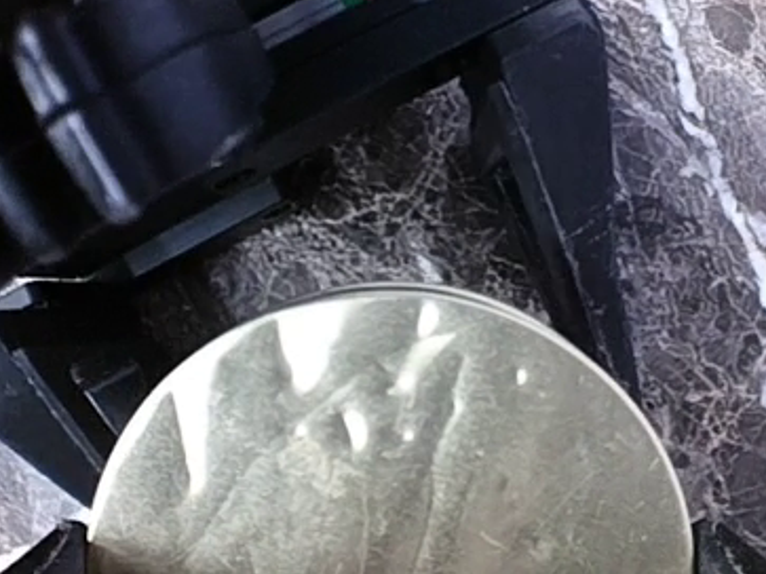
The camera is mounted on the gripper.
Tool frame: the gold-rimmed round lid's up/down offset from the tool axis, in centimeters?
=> 1.7 cm up.
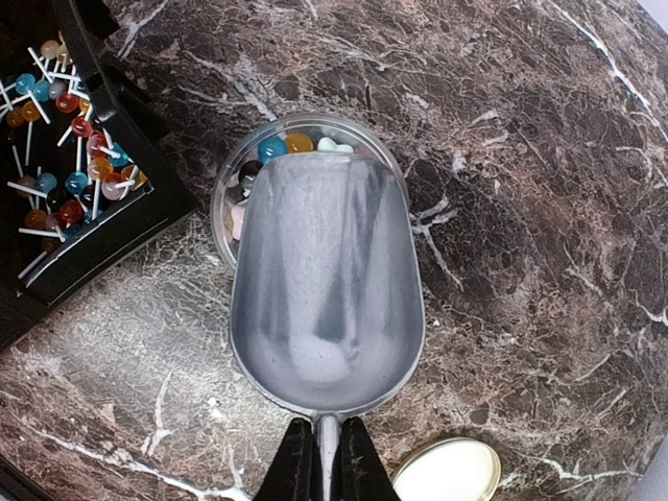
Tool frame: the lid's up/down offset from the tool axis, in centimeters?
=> 14.3 cm down.
